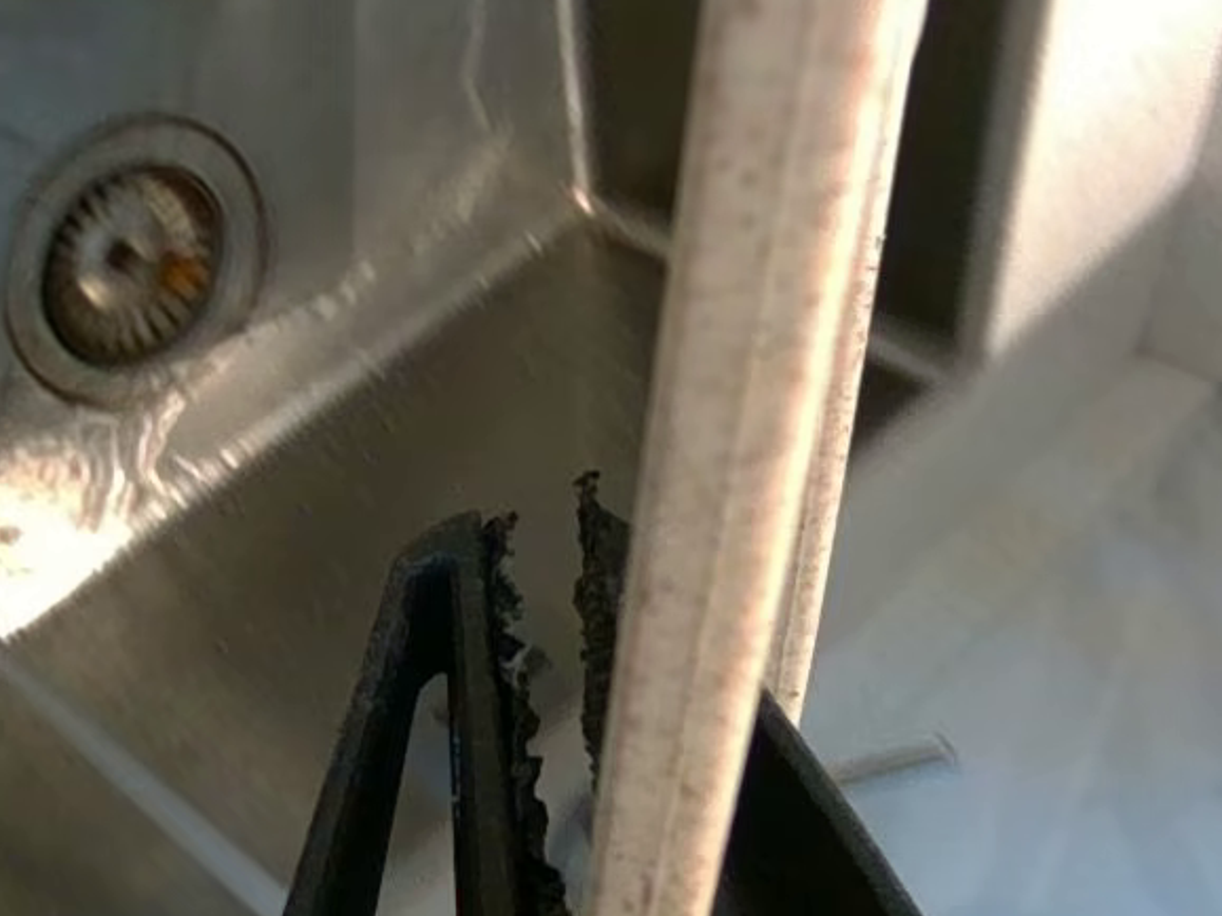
what is distance of the drain at (136, 250) to the camera
A: 51.8 centimeters
B: 14.8 centimeters
C: 27.7 centimeters
Answer: A: 51.8 centimeters
check: width of the drain at (136, 250) < 20 centimeters?
A: Yes
B: No
Answer: A: Yes
